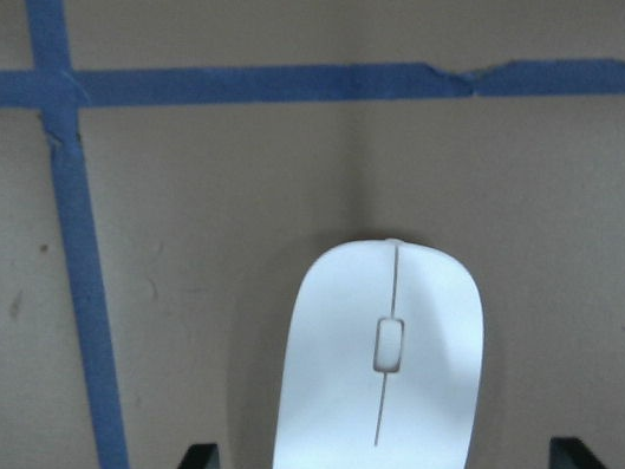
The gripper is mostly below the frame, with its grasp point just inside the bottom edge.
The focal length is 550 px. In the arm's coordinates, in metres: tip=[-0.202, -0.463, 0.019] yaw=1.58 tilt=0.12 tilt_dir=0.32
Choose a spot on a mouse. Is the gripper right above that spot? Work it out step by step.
Mouse: at (379, 385)
Spot straight below the gripper: (378, 442)
Gap right in the picture ≈ 0.000 m
Gap up in the picture ≈ 0.018 m
Picture right, in the arm's axes = (cos(yaw), sin(yaw)) = (cos(1.58), sin(1.58)) = (-0.009, 1.000)
Picture up, in the arm's axes = (-sin(yaw), cos(yaw)) = (-1.000, -0.009)
Move = gap right · picture right + gap up · picture up = 0.000 · (-0.009, 1.000) + 0.018 · (-1.000, -0.009) = (-0.018, 0.000) m
New position = tip + move = (-0.202, -0.463) + (-0.018, 0.000) = (-0.220, -0.463) m
Length of the move = √((-0.018)² + 0.000²) = 0.018 m
Lined up (within 0.02 m)? 0.018 < 0.02, so yes
